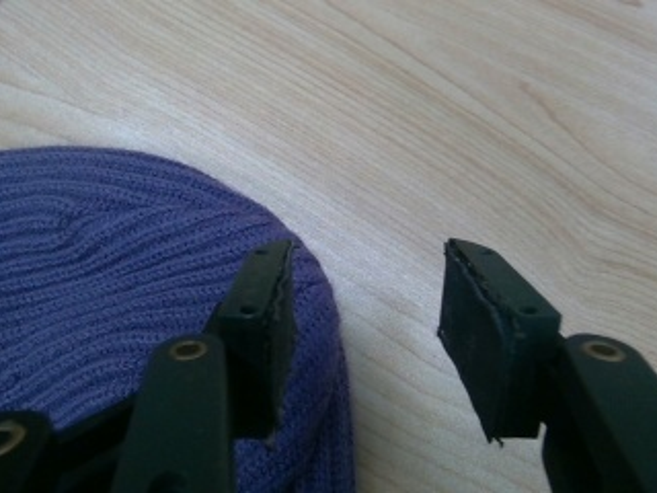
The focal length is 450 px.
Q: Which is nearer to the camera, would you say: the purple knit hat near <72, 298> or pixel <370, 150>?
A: the purple knit hat near <72, 298>
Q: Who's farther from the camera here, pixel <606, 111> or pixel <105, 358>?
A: pixel <606, 111>
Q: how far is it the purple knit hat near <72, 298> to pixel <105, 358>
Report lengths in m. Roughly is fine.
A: roughly 0.03m
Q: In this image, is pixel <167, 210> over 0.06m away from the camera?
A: yes
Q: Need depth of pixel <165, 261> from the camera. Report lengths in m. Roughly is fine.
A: roughly 0.13m
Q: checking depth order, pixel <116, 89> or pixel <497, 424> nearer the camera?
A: pixel <497, 424>
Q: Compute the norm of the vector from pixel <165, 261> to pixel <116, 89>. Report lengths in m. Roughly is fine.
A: roughly 0.08m
